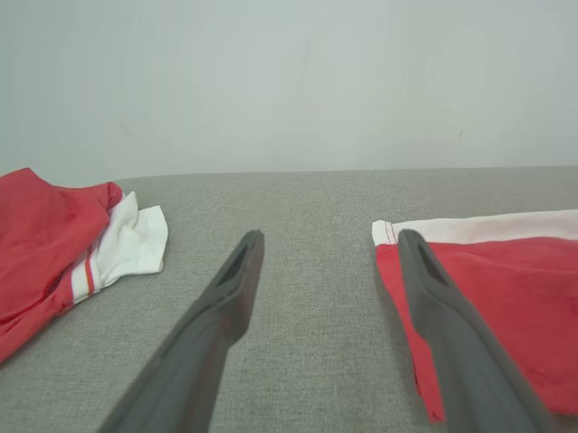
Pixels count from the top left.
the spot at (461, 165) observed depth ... 59.0 cm
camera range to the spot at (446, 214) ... 30.4 cm
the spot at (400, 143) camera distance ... 58.4 cm
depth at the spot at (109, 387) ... 20.0 cm
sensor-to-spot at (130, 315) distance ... 24.4 cm
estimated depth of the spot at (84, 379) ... 20.7 cm
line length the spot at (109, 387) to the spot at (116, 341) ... 3.3 cm
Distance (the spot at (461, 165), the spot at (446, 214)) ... 34.6 cm
